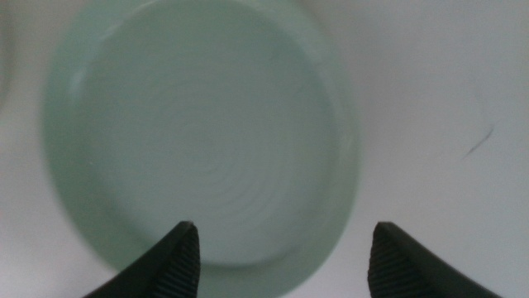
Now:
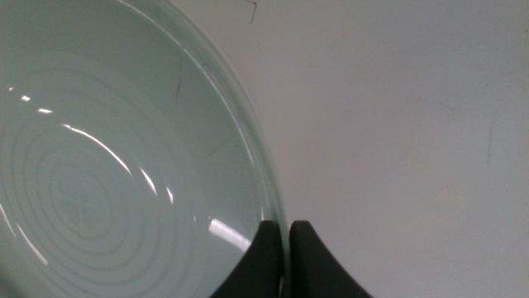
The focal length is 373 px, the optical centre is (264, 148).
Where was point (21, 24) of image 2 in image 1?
out of view
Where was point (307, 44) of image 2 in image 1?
out of view
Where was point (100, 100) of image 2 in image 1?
out of view
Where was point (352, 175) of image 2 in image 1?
out of view
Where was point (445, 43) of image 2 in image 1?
out of view
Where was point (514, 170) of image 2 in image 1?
out of view
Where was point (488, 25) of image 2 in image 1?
out of view
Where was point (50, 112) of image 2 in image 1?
out of view
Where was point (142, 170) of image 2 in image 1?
out of view
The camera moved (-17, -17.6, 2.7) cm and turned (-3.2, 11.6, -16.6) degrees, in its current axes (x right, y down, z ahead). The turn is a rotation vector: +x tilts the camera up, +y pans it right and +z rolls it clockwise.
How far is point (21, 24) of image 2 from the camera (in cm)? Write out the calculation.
Match in image 1: out of view, so can't triangulate
Depth by eye ≈ 16.5 cm
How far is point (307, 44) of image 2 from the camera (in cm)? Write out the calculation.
Match in image 1: out of view, so can't triangulate
Depth by eye ≈ 15.4 cm
